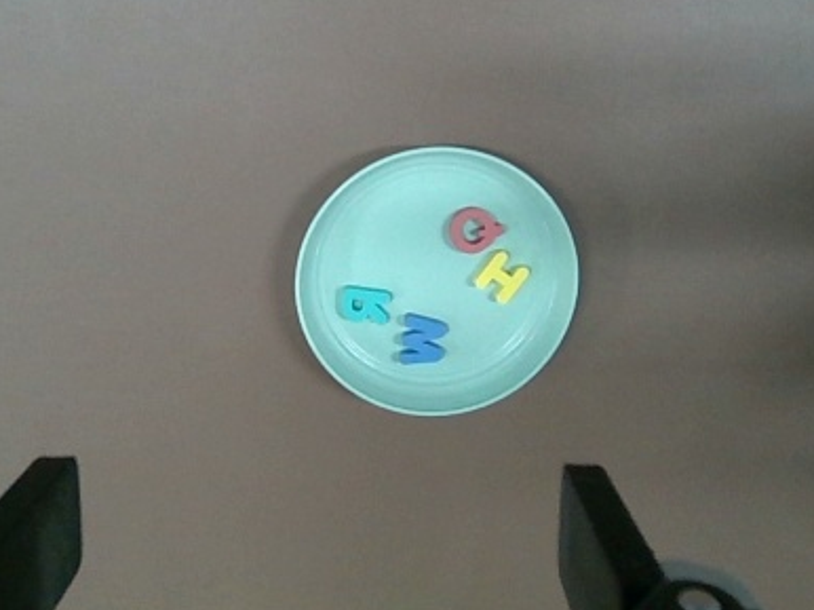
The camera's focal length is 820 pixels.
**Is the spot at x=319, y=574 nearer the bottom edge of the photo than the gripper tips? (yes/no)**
Yes

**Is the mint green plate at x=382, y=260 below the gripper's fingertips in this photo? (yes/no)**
No

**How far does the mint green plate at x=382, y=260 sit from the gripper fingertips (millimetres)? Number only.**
429

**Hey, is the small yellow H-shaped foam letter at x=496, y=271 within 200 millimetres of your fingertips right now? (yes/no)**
No

